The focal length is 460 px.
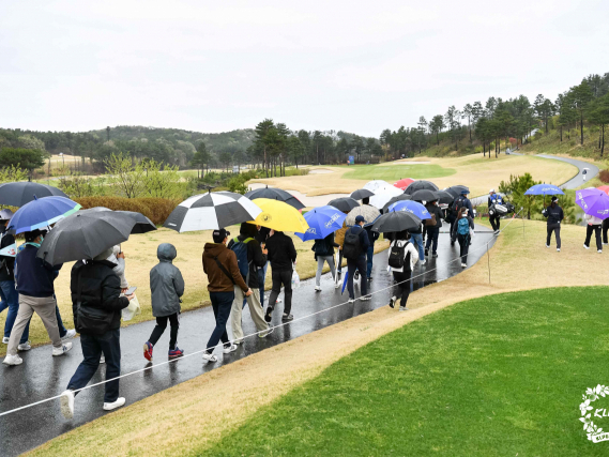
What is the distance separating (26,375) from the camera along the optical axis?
734 centimetres

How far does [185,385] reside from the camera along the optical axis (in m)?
6.81

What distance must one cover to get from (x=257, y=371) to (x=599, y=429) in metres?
4.30

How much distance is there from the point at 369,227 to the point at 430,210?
11.8 feet

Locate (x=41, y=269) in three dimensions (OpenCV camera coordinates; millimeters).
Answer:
(-4132, 639, 7255)

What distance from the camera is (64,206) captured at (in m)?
7.71

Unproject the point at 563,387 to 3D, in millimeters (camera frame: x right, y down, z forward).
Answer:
(3028, 1864, 5261)

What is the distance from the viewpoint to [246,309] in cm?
1112

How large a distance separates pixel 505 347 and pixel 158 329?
217 inches

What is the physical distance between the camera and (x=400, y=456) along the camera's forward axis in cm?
407

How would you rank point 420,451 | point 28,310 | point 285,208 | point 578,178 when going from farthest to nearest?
point 578,178, point 285,208, point 28,310, point 420,451

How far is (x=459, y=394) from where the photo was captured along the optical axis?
5.18m

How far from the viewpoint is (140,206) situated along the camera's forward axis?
23570 millimetres

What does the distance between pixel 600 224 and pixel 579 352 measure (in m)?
11.4

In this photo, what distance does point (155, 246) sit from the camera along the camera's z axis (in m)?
18.0

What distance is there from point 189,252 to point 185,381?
37.3 ft

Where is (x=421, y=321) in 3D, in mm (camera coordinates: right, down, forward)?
(2103, 1678, 8165)

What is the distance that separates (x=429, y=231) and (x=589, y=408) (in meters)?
11.7

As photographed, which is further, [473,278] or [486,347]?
[473,278]

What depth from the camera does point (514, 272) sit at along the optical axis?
1454 centimetres

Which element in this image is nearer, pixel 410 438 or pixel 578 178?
pixel 410 438

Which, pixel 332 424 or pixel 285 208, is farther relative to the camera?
pixel 285 208

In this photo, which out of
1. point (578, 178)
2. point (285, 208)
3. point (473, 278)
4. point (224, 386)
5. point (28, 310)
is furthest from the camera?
point (578, 178)
